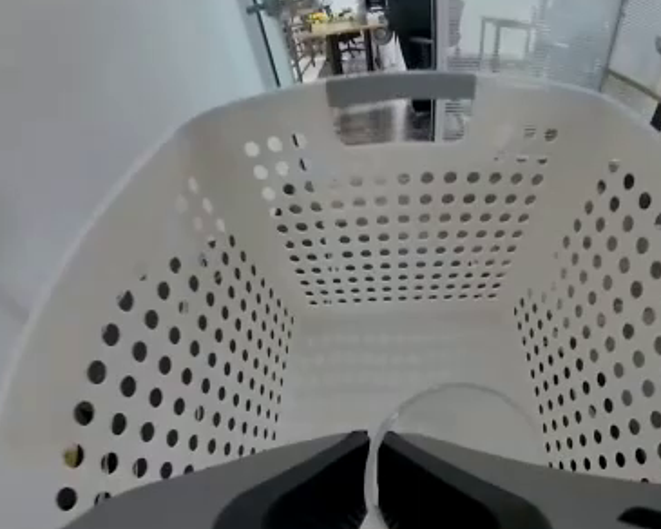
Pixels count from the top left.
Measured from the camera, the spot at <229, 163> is 6.7 inches away.
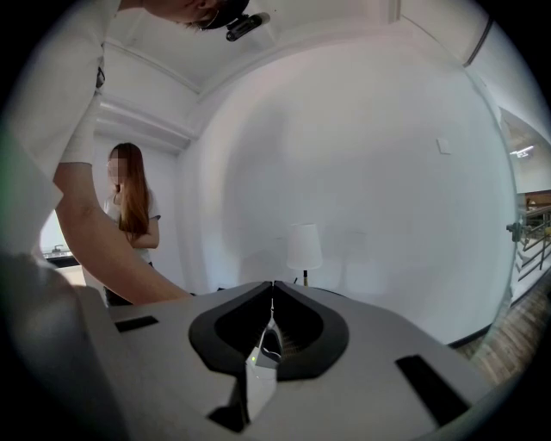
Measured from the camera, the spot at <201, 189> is 42.8 inches away.
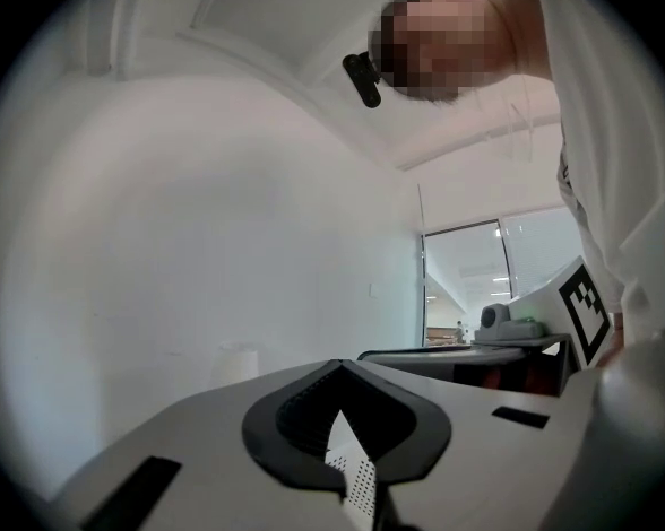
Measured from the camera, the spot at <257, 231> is 26.9 inches away.
